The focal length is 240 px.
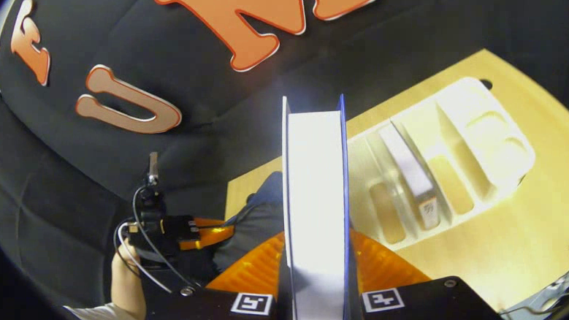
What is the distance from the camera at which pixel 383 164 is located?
519mm

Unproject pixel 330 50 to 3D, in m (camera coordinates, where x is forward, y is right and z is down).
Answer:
(0.465, 0.100, -0.276)

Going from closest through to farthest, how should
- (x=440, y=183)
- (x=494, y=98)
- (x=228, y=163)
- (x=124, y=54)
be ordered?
(x=494, y=98) → (x=124, y=54) → (x=440, y=183) → (x=228, y=163)

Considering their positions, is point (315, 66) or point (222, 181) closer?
point (315, 66)

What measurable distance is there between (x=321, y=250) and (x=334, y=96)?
556mm

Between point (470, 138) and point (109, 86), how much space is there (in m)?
0.77

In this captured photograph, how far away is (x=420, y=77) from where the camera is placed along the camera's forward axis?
57.1 centimetres

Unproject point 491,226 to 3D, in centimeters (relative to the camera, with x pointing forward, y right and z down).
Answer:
(34.6, 44.2, 18.7)

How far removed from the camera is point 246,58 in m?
0.45

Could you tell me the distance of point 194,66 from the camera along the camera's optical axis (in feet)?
1.46

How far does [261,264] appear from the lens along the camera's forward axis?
0.368 ft

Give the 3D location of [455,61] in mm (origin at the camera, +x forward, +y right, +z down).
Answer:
(521, 526, -332)

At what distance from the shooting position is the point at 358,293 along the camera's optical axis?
0.08 meters

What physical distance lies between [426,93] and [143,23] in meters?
0.74

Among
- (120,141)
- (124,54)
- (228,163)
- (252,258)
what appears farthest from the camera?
(228,163)

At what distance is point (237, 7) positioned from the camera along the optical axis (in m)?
0.34

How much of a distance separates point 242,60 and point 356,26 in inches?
10.32

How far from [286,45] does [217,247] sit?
493mm

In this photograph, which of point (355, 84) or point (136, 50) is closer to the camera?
point (136, 50)

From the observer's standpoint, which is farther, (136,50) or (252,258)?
(136,50)

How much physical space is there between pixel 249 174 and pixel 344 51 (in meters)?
0.59

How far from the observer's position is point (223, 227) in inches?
17.12

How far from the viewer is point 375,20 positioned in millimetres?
397
